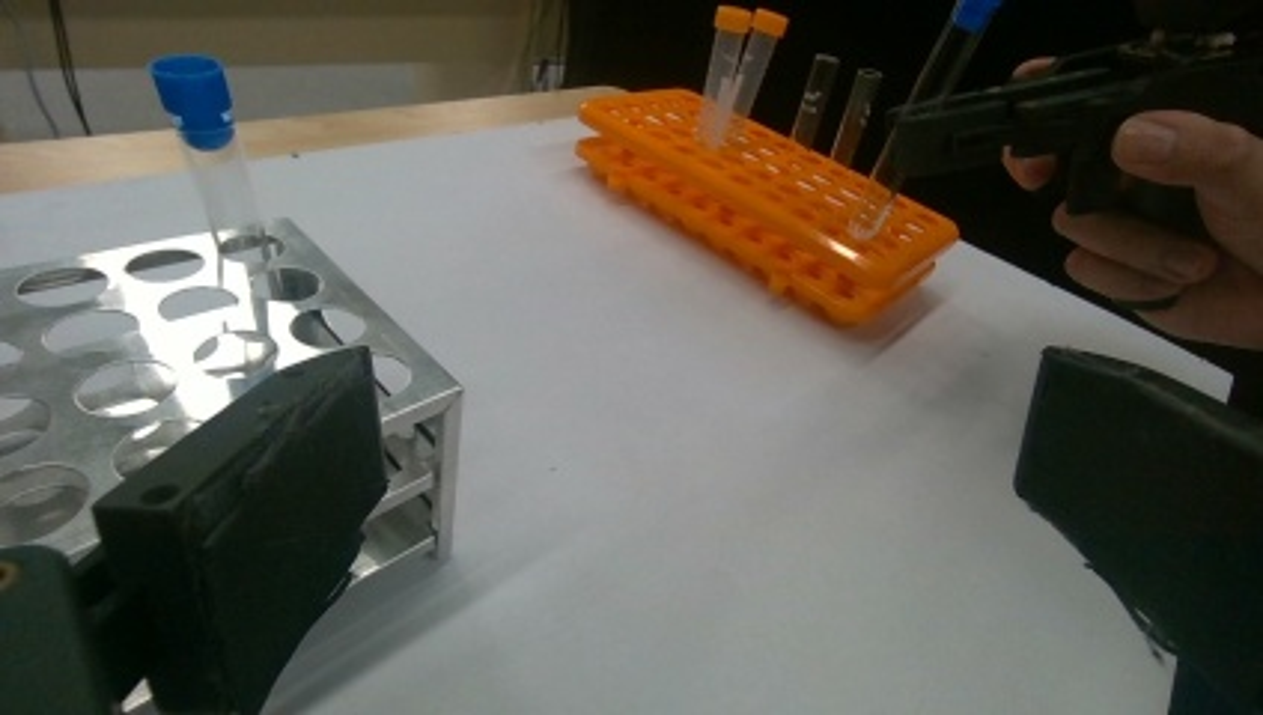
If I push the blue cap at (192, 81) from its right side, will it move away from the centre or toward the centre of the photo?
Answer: away from the centre
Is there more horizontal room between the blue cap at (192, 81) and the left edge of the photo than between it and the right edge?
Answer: no
